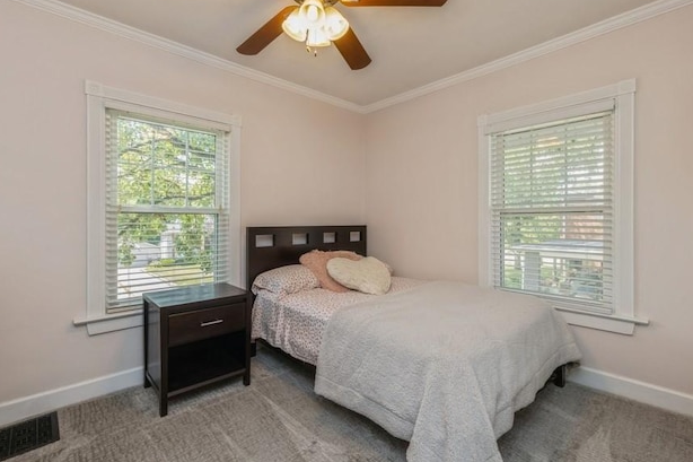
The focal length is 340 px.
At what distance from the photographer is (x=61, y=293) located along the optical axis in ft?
7.01

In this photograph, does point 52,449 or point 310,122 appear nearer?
point 52,449

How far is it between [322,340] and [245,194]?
59.7 inches

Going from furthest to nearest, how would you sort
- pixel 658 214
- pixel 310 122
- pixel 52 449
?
1. pixel 310 122
2. pixel 658 214
3. pixel 52 449

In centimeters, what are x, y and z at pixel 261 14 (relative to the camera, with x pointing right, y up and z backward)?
(-55, 140, -217)

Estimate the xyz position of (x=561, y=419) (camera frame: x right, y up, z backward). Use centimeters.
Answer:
(128, -112, -200)

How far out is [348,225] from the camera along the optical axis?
12.4 ft

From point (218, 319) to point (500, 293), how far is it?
2.02 metres

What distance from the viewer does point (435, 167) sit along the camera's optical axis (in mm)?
3268

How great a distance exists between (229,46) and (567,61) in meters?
2.51

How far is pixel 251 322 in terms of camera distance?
2516 millimetres

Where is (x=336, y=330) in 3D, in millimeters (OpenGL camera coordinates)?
(-56, -591, -2011)

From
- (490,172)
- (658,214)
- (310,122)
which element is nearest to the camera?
(658,214)

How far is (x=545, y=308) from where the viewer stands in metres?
2.24

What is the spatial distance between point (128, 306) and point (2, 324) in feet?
2.01

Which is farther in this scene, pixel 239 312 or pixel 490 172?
pixel 490 172

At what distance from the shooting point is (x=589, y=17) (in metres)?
2.18

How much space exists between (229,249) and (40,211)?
122 centimetres

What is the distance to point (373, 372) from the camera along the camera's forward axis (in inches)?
67.9

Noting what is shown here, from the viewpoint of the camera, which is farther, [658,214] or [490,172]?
[490,172]

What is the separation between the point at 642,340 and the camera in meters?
2.18

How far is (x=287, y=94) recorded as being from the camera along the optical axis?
3.23 metres

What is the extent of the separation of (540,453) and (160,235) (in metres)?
2.75
